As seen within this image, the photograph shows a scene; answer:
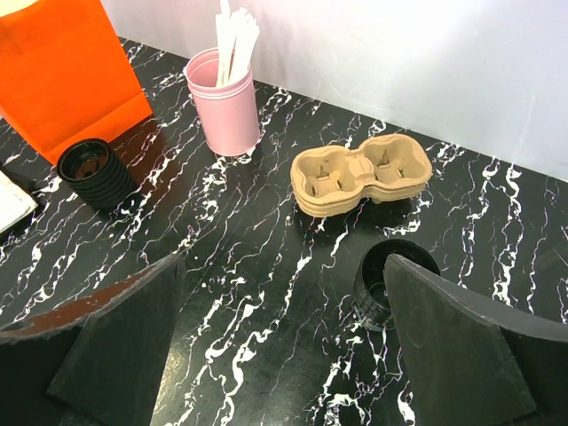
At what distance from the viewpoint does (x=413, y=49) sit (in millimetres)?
552

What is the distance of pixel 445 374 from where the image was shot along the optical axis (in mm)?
92

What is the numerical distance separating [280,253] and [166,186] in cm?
24.8

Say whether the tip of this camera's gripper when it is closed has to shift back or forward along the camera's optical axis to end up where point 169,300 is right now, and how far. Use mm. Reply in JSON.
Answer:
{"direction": "back", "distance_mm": 20}

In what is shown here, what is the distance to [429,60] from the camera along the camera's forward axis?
21.83 inches

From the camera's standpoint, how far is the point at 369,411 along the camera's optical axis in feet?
1.438

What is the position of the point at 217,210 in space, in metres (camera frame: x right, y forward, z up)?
(-0.119, 0.598, 0.010)

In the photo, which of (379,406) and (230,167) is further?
(230,167)

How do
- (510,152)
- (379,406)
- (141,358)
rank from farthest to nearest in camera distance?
1. (510,152)
2. (379,406)
3. (141,358)

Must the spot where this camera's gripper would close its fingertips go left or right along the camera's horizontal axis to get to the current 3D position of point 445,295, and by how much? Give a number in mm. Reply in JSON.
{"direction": "right", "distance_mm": 46}

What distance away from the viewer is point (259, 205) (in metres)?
0.600

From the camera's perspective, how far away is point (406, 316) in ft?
0.403

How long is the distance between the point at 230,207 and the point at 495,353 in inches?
21.70

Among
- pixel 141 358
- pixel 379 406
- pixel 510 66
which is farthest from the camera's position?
pixel 510 66

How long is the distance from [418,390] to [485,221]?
0.543m

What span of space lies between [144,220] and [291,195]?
0.256 meters

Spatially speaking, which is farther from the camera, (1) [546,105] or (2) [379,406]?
(1) [546,105]

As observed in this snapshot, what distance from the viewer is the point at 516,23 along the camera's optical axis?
459 mm

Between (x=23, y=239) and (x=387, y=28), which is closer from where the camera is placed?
(x=387, y=28)

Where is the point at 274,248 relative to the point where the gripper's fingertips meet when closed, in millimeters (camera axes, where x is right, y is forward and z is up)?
(-19, 409, -31)

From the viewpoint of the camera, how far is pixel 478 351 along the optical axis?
7.6cm

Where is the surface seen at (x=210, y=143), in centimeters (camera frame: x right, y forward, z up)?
(-14.4, 65.0, 13.7)

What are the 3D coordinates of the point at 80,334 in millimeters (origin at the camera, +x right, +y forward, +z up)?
(-45, 75, -26)

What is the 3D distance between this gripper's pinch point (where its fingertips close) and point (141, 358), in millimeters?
66

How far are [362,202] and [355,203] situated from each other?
6.4 cm

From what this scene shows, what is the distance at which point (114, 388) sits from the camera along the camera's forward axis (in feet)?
0.293

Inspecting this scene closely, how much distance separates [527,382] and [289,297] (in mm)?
467
